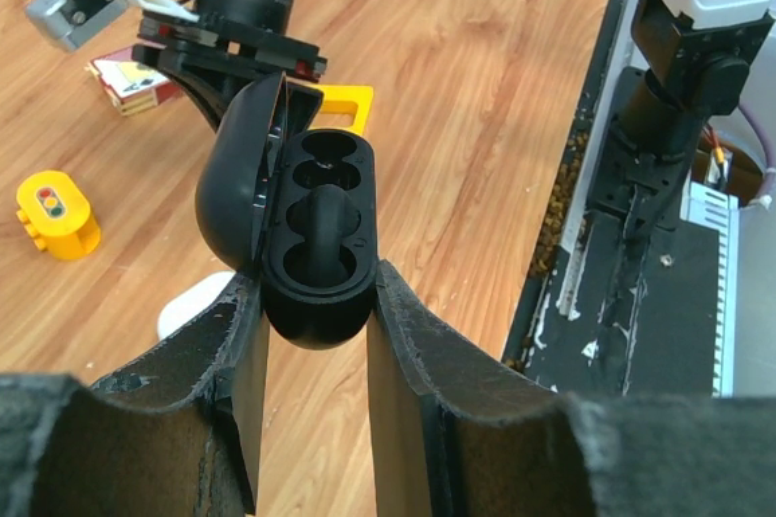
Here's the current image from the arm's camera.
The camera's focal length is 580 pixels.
Operator: I'm curious how long the yellow toy @ column 57, row 215 is. Answer in a sentence.
Robot: I make the yellow toy @ column 57, row 215 about 68 millimeters.
Operator: how wide would u say the yellow toy @ column 57, row 215 is
Tell me briefly.
Robot: 44 millimeters, roughly.
